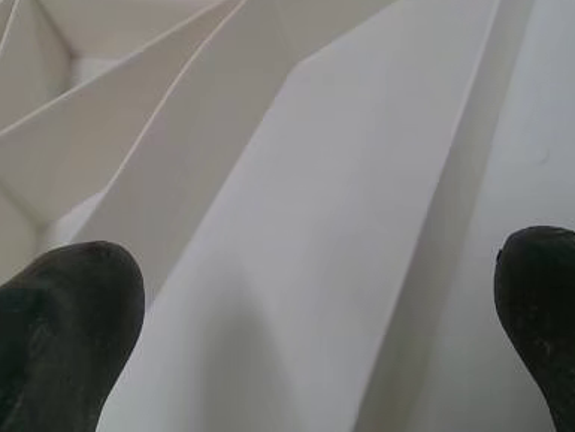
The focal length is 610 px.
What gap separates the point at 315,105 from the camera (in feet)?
0.590

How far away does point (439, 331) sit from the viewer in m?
0.118

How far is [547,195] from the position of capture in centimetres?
13.3

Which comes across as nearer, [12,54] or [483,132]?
[483,132]

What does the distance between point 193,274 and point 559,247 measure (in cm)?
9.1

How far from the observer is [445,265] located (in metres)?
0.128

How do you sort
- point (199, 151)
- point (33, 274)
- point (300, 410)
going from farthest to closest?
point (199, 151), point (300, 410), point (33, 274)

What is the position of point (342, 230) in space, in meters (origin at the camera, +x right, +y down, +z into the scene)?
(0.013, 0.004, 0.145)

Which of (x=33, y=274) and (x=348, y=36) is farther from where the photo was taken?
(x=348, y=36)

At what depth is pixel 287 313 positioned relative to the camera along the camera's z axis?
0.135m

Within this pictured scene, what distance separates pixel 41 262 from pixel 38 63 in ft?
0.492

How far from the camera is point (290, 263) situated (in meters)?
0.144

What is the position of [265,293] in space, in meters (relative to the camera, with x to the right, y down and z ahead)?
(-0.005, 0.018, 0.141)

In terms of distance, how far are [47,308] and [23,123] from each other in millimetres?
110

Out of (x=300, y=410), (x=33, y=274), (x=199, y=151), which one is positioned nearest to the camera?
(x=33, y=274)

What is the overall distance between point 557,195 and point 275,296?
0.215 feet

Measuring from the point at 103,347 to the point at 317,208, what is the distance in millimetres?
79

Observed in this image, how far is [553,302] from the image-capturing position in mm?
85

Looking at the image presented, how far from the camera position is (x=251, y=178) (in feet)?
0.548

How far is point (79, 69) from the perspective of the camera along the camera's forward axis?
8.76 inches

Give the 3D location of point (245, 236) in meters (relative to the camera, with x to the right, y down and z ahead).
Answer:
(-0.011, 0.005, 0.153)

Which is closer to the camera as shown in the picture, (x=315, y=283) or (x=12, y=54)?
(x=315, y=283)

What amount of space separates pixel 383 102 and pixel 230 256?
0.062 meters
